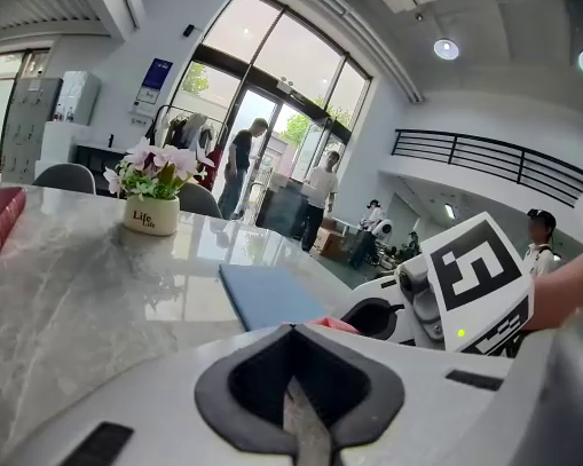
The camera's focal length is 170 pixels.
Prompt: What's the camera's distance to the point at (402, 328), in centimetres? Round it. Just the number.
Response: 12

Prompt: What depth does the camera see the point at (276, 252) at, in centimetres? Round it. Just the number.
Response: 49

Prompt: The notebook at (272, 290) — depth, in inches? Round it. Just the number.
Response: 11

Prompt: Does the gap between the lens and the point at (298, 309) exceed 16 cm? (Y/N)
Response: Y

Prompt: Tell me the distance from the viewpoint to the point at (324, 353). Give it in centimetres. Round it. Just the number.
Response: 7

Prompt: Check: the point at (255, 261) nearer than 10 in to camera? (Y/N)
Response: N

